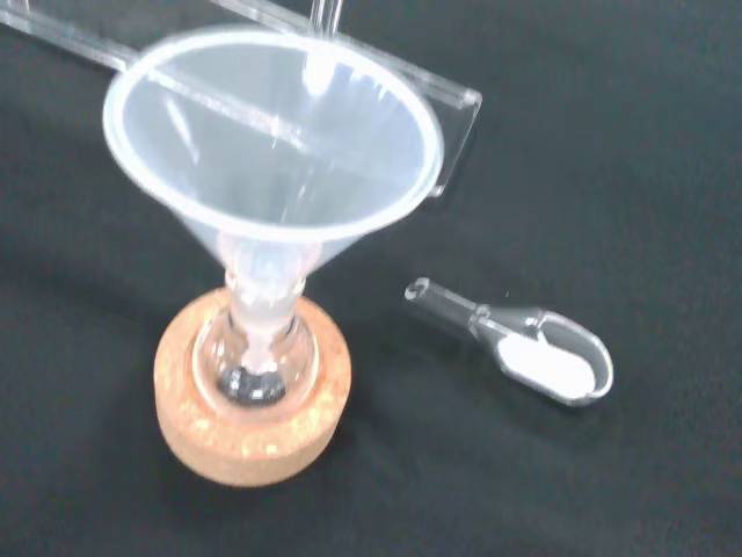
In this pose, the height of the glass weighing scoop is 2.6 cm.
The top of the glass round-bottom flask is 8.5 cm above the tabletop.
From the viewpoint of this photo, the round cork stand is 26.4 cm away.
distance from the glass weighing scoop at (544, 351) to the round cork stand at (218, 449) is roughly 16.2 cm
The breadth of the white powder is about 1.9 cm.
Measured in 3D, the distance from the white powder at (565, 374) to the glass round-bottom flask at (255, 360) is 15.6 cm.
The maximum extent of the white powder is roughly 4.8 cm.
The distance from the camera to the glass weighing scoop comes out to 34.1 cm.
